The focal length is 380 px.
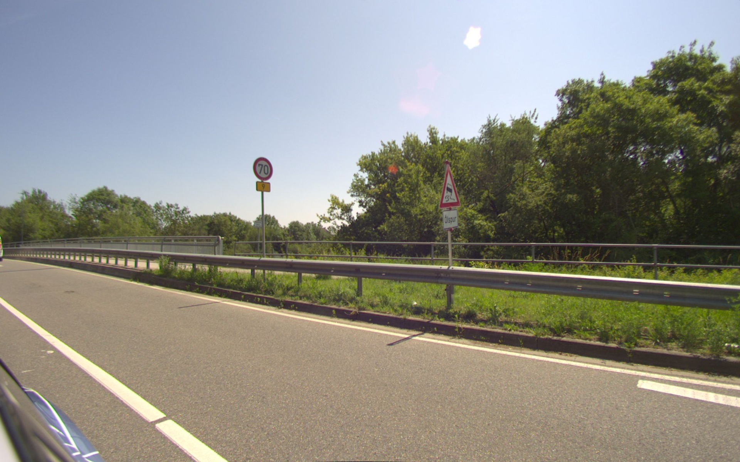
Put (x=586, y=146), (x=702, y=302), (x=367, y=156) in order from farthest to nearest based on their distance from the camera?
(x=367, y=156) → (x=586, y=146) → (x=702, y=302)

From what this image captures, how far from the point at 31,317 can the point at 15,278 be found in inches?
413

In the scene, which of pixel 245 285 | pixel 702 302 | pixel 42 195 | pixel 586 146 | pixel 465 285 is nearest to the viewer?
pixel 702 302

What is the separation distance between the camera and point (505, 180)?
22971 mm

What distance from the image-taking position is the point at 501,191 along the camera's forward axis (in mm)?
21144

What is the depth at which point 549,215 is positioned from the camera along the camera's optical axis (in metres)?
17.9

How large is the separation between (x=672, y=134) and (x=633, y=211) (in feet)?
12.8

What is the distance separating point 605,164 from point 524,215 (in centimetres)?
401

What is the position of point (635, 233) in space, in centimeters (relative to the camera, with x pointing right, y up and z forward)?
(1138, -14, 1612)

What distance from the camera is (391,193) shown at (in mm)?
26075

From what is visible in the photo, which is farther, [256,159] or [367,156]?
[367,156]

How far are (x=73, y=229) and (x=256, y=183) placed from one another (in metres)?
72.5

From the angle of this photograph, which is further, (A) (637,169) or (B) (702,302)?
(A) (637,169)

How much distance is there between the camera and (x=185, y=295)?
32.8ft

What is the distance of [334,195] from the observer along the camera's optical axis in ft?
94.0

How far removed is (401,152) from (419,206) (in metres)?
8.62

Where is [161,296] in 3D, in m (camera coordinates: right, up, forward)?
(-5.30, -1.69, 10.03)

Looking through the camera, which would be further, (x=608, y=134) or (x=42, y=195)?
(x=42, y=195)

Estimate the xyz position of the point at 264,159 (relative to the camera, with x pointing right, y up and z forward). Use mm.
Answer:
(-2544, 1748, 9825)

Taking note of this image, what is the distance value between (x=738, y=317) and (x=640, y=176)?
46.8 feet

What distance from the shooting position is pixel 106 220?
4979 centimetres

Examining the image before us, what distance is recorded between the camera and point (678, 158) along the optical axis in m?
19.1

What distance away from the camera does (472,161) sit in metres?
28.3
